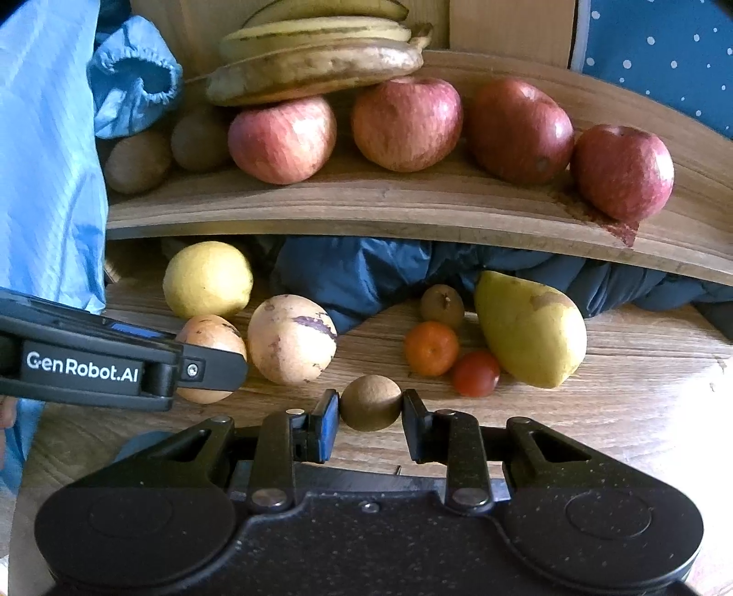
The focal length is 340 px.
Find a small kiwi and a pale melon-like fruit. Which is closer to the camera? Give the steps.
Small kiwi: pixel (442, 302), depth ≈ 19.3 cm
Pale melon-like fruit: pixel (290, 338), depth ≈ 16.4 cm
Comparison: 16.4 < 19.3
Answer: pale melon-like fruit
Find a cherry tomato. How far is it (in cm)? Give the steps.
Position in the image: (475, 374)
Opposite edges: (469, 352), (481, 397)
Size in the image = √((481 − 469)² + (397 − 352)²) = 47 px
Real size ≈ 2.5 cm
Distance from the camera = focal length × real size ÷ size in the image = 340 × 2.5 ÷ 47 = 18.1 cm
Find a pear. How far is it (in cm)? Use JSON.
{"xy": [531, 328], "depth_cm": 15.6}
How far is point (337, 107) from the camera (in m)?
0.184
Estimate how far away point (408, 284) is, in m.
0.202
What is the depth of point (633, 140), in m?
0.129
